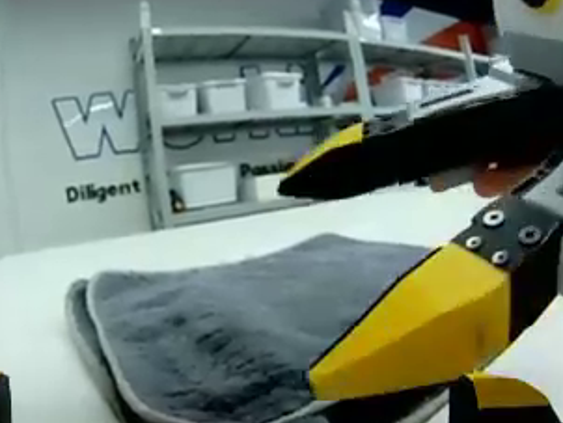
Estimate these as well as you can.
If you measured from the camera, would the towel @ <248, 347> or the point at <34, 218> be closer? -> The towel @ <248, 347>
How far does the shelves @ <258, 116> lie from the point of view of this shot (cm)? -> 243.1 centimetres
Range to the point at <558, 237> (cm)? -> 8.1 centimetres
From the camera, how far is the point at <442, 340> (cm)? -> 7.6 centimetres
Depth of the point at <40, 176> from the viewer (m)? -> 2.330 metres
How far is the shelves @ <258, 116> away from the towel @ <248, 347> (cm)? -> 232.5 centimetres
